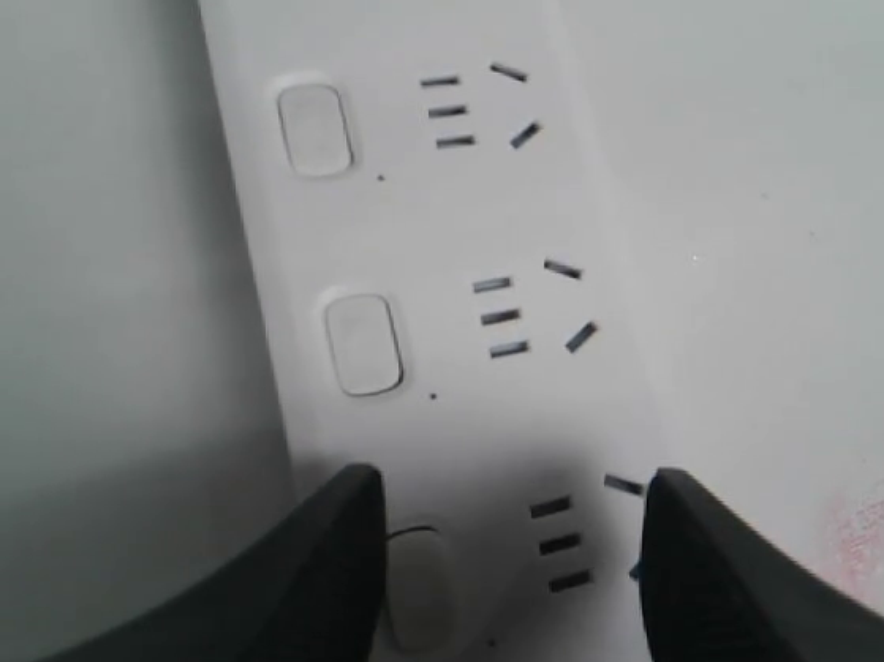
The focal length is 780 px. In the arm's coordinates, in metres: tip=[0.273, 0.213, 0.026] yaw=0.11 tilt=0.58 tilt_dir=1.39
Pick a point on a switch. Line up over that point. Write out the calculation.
Switch: at (415, 586)
Spot straight below the gripper: (498, 559)
Error right in the picture ≈ -0.015 m
Error up in the picture ≈ -0.004 m
Picture right, in the arm's axes = (cos(yaw), sin(yaw)) = (cos(0.11), sin(0.11)) = (0.994, 0.110)
Picture up, in the arm's axes = (-sin(yaw), cos(yaw)) = (-0.110, 0.994)
Move = error right · picture right + error up · picture up = -0.015 · (0.994, 0.110) + (-0.004) · (-0.110, 0.994) = (-0.014, -0.006) m
New position = tip + move = (0.273, 0.213) + (-0.014, -0.006) = (0.259, 0.207) m
Length of the move = √((-0.014)² + (-0.006)²) = 0.015 m
Lined up before the move (within 0.02 m)? 0.015 < 0.02, so yes
